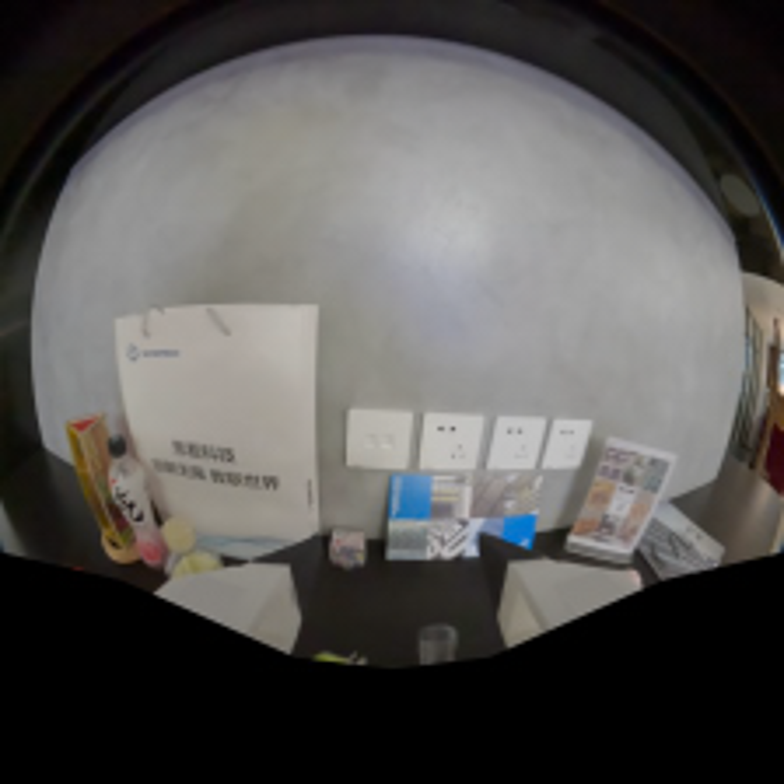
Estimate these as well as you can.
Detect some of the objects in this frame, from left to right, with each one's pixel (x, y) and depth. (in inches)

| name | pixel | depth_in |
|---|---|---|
| white paper bag | [218, 400] | 11.2 |
| small patterned cube | [344, 547] | 16.1 |
| white wall socket | [376, 439] | 16.1 |
| clear glass cup | [439, 642] | 9.9 |
| white wall socket | [446, 439] | 16.5 |
| white wall socket | [516, 442] | 16.7 |
| white wall socket | [568, 439] | 16.9 |

